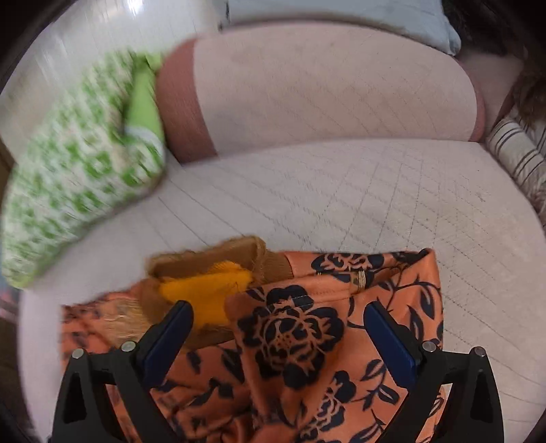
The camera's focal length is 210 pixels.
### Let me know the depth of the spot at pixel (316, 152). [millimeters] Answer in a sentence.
In camera coordinates, the spot at pixel (316, 152) has a depth of 303 millimeters.

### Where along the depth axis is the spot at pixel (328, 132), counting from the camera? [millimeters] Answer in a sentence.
The spot at pixel (328, 132) lies at roughly 320 millimeters from the camera.

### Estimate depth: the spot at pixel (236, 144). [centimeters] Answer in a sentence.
The spot at pixel (236, 144) sits 32 centimeters from the camera.

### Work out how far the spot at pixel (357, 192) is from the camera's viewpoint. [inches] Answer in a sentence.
The camera sees the spot at pixel (357, 192) at a depth of 10 inches.

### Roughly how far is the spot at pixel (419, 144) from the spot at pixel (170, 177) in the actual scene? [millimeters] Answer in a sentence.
From the spot at pixel (419, 144) to the spot at pixel (170, 177) it is 458 millimeters.

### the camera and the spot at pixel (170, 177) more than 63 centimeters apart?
no

